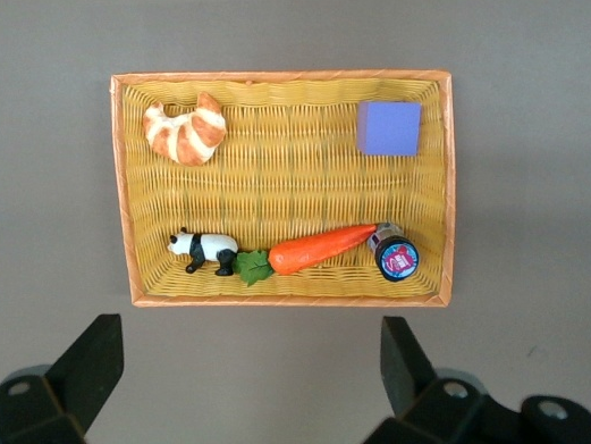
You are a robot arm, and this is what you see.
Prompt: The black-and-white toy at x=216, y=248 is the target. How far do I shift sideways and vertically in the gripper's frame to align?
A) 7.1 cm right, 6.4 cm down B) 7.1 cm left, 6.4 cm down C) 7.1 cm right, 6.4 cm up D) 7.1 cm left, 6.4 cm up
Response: B

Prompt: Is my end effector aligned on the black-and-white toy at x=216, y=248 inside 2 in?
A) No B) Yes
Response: A

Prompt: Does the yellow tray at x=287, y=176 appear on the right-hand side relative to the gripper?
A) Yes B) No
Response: A

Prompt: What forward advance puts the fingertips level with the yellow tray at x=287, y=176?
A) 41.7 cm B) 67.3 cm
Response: A

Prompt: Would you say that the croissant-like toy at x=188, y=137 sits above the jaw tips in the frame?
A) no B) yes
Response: B

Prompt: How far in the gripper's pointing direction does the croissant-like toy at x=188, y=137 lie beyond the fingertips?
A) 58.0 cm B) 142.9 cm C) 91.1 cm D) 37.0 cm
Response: D

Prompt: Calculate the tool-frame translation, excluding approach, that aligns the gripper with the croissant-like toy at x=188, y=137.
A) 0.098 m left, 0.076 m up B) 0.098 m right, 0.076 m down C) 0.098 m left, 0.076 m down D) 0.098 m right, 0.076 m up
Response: A

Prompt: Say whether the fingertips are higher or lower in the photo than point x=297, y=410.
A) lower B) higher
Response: B

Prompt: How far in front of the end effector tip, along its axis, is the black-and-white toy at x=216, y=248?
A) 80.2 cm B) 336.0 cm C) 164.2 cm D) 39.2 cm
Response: D

